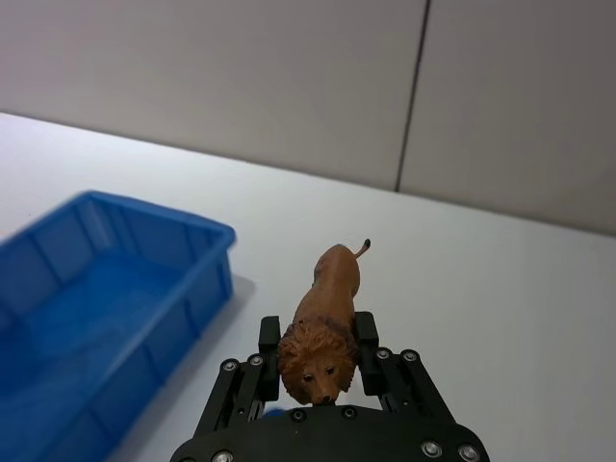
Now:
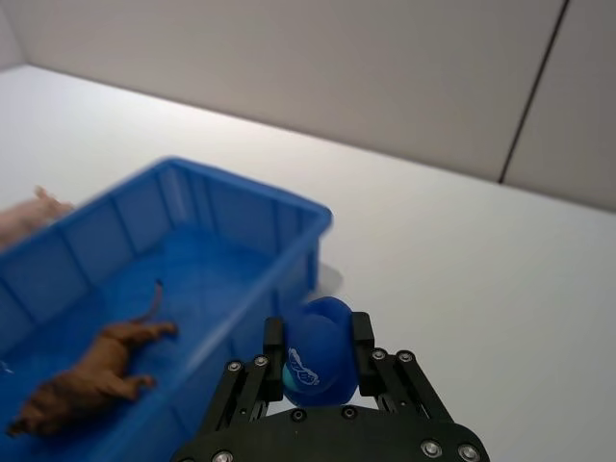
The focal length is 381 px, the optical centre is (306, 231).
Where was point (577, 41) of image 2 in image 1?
[430, 74]
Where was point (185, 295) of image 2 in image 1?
[109, 316]
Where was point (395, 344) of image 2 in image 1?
hidden
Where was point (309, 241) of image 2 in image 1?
[216, 256]
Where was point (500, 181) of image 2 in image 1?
[397, 190]
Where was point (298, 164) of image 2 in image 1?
[216, 186]
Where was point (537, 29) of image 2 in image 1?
[400, 64]
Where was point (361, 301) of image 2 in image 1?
[270, 304]
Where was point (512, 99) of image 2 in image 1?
[391, 120]
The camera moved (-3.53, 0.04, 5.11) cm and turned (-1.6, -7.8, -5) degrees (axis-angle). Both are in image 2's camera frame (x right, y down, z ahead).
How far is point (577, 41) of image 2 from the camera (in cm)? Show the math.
In image 1: (430, 74)
Lens distortion: small
Without the rotation = (430, 74) rotated by (1.6, 7.8, 5) degrees = (507, 66)
Shift in x = 507 - 577 = -70 px
Pixels from centre = 507 - 306 = 201 px
Depth = (focal length * move right - pixels from centre * move ahead) / shift = (381 * (-3.53) - 201 * 5.11) / (-70) = (-1344.93 - 1027.11) / (-70) = -2372.04 / (-70) = 33.9 cm
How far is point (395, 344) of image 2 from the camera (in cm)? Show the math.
In image 1: hidden, so can't triangulate
Depth by eye ≈ 27.6 cm
